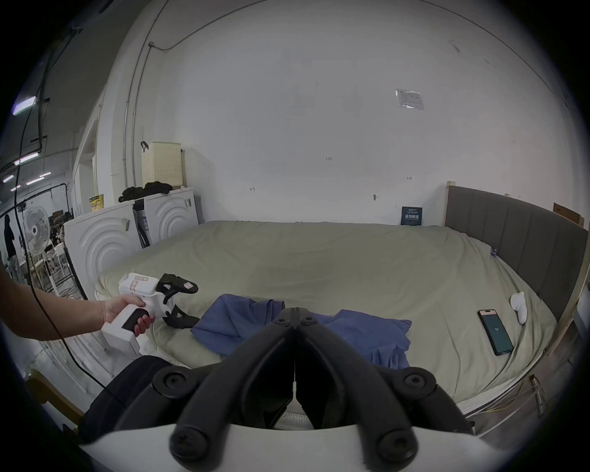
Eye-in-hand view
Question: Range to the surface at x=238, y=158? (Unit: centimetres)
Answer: Around 137 cm.

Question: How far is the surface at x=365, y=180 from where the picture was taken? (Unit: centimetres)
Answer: Approximately 117 cm.

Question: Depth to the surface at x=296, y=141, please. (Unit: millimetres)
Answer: Its depth is about 1212 mm.

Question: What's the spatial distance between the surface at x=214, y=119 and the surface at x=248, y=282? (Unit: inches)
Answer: It comes to 62 in.

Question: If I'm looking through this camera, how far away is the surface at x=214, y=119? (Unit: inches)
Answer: I'd estimate 51 in.

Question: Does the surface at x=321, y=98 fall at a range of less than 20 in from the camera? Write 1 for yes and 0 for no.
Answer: 0

